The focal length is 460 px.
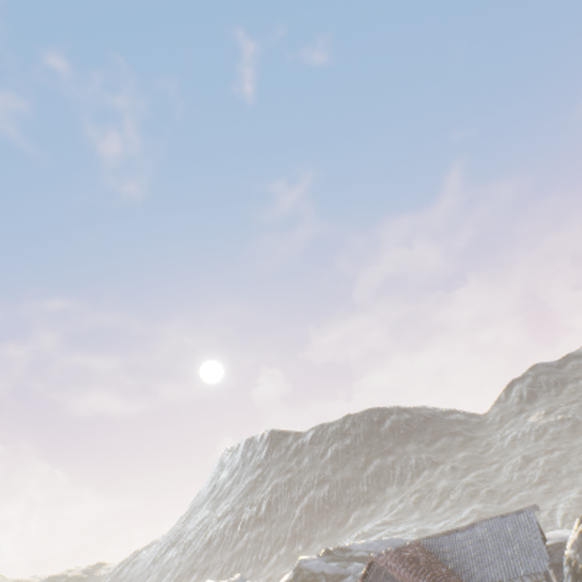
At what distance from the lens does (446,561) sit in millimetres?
25398

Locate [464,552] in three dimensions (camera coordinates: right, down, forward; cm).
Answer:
(1036, 1574, 2525)

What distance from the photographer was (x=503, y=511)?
67.4 meters

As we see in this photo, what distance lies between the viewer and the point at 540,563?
22.3 metres

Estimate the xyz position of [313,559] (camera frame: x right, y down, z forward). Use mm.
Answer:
(2177, 25673, 40495)

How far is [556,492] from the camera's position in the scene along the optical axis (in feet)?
225

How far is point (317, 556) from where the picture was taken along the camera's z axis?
4138 cm

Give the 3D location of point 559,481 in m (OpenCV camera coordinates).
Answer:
(45.24, 32.48, 72.18)

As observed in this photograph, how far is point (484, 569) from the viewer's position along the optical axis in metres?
23.7

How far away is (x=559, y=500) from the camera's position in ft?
213

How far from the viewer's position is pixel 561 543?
109 ft

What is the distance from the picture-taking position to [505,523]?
83.0 feet
